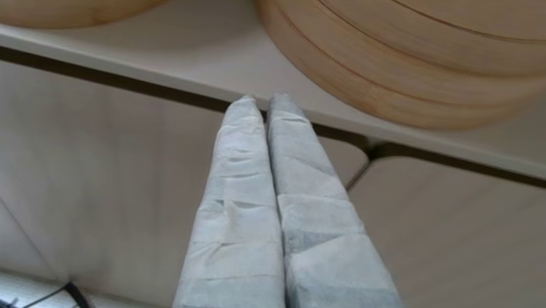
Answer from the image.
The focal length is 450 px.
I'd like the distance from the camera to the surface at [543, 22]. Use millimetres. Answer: 235
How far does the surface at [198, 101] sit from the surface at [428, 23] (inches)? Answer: 6.2
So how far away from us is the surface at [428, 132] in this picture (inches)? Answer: 12.3
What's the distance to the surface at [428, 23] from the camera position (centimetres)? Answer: 24.1
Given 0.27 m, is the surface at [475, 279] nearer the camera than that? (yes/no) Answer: No.
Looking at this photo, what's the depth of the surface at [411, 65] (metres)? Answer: 0.264
